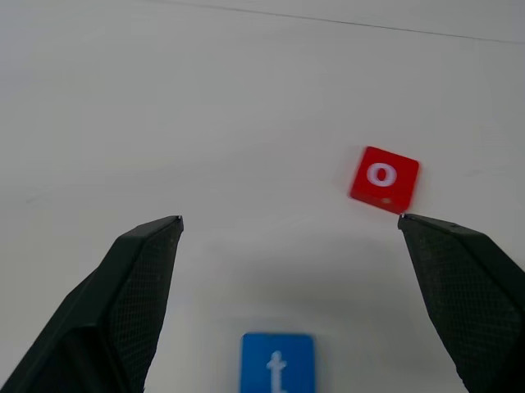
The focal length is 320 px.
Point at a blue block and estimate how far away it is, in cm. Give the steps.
Pixel: (277, 362)
Edges: (241, 363), (314, 363)
Apparent size = 314 - 241 = 73 px
Actual size: about 2.8 cm
Distance = focal length * actual size / apparent size = 320 * 2.8 / 73 = 12.3 cm
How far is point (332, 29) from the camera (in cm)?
23.4
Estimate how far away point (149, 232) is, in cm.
8.0
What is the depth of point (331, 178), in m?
0.174
